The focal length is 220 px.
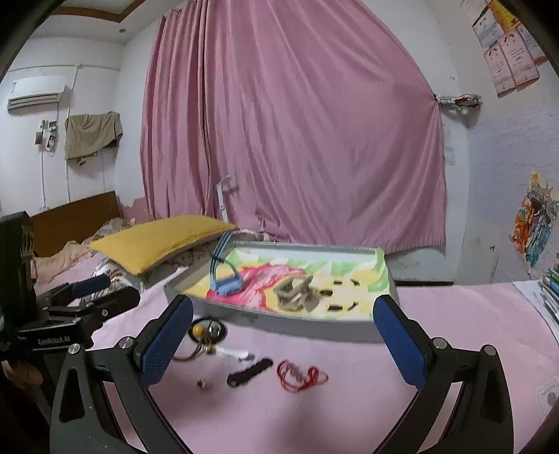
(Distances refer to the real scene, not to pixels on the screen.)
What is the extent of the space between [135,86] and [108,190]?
1.291 metres

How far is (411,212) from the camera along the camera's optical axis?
1.148 meters

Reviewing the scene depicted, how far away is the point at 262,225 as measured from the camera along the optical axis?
1.519m

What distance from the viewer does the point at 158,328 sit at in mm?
73

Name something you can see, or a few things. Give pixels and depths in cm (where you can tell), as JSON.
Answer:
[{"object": "black clip", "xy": [249, 372], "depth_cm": 19.3}, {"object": "pink bed sheet", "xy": [349, 402], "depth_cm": 15.1}, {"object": "red cord", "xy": [298, 376]}]

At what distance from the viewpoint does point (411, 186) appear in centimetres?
111.9

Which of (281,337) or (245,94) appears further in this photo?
(245,94)

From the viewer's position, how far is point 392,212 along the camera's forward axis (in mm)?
1208

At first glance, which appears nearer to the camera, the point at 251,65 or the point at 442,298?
the point at 442,298

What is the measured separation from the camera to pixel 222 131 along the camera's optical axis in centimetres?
142.1

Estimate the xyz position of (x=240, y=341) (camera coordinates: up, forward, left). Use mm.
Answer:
(-134, 247, 52)

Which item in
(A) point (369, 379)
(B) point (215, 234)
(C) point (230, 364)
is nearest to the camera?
(A) point (369, 379)

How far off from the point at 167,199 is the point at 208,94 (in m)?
1.013

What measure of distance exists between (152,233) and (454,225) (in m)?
1.690

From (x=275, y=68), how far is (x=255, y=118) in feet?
1.320

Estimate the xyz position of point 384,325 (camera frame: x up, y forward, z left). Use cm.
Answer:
(-4.4, 9.1, -5.1)

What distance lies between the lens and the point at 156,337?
0.068 metres

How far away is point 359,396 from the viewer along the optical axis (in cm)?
15.5
